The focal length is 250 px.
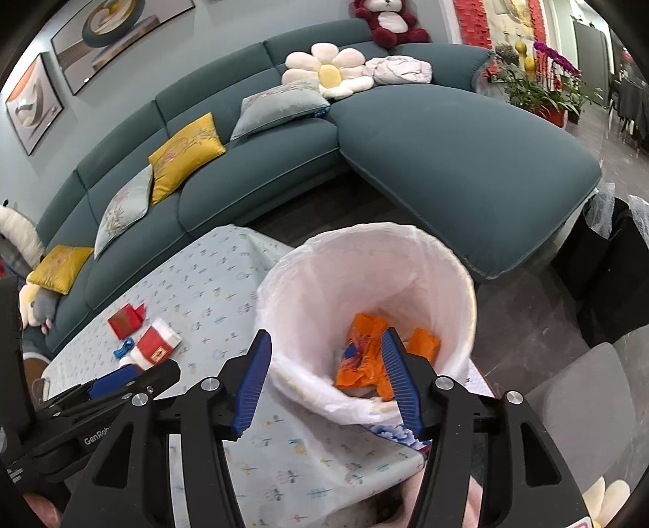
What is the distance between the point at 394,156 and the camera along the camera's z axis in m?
0.598

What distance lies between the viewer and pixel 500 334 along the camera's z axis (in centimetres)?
59.2

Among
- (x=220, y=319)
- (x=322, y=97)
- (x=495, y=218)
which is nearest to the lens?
(x=220, y=319)

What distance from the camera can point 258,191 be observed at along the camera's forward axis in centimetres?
87.5

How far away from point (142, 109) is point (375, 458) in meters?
1.778

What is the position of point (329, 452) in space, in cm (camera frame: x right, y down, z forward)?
(0.3, 19.4, 22.5)

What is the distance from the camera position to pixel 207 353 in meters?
0.322

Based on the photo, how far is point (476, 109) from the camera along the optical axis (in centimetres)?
60.1

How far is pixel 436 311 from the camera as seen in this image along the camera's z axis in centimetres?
35.4

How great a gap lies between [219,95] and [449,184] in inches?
51.39

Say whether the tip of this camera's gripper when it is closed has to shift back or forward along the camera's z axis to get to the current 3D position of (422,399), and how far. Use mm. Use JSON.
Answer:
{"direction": "back", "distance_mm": 56}

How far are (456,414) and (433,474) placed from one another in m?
0.023

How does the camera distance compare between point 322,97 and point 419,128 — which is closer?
point 419,128

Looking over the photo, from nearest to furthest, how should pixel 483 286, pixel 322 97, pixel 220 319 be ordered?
pixel 220 319 → pixel 483 286 → pixel 322 97

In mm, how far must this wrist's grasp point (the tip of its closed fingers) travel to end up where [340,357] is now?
342

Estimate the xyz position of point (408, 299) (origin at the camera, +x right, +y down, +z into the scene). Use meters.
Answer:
(0.138, 0.043, 0.405)

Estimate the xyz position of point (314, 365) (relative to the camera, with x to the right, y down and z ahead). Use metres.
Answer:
(-0.019, 0.144, 0.379)

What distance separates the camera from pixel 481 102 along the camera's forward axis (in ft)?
2.105

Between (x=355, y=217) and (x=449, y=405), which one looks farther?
(x=355, y=217)

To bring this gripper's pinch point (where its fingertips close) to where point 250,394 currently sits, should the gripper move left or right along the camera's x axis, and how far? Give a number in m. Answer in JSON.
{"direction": "left", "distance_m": 0.030}

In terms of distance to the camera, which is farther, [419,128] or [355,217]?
[355,217]

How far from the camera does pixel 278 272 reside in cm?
32.1

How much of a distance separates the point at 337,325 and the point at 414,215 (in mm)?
330

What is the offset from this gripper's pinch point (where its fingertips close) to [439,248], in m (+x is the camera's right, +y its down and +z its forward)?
(0.139, -0.067, 0.159)

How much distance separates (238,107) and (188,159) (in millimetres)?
451

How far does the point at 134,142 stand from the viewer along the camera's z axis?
3.321 feet

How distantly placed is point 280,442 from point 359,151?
77.9cm
